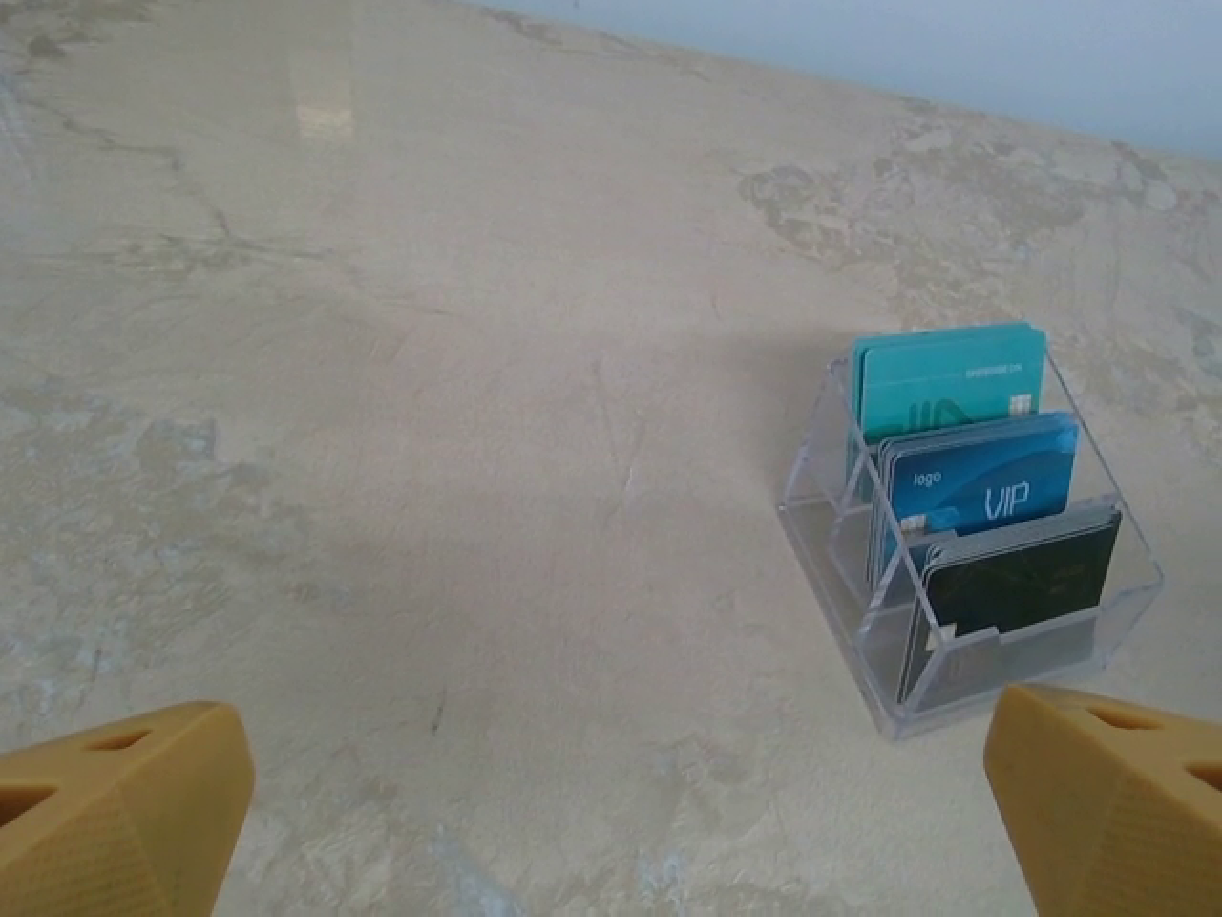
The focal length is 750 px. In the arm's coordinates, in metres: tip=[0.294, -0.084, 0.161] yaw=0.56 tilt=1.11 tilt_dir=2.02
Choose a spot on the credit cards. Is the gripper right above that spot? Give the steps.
Credit cards: at (974, 490)
Going straight down, the gripper lands at: (489, 877)
Offset right in the image: about 0.153 m
Offset up in the image: about 0.119 m
Image right, in the arm's axes = (cos(yaw), sin(yaw)) = (cos(0.56), sin(0.56)) = (0.847, 0.531)
Image up, in the arm's axes = (-sin(yaw), cos(yaw)) = (-0.531, 0.847)
Move = offset right * image right + offset up * image up = 0.153 * (0.847, 0.531) + 0.119 * (-0.531, 0.847) = (0.066, 0.182) m
Target = tip + move = (0.294, -0.084) + (0.066, 0.182) = (0.360, 0.098) m
Length of the move = sqrt(0.066^2 + 0.182^2) = 0.194 m
Lined up (within 0.02 m)? 0.194 >= 0.02, so no
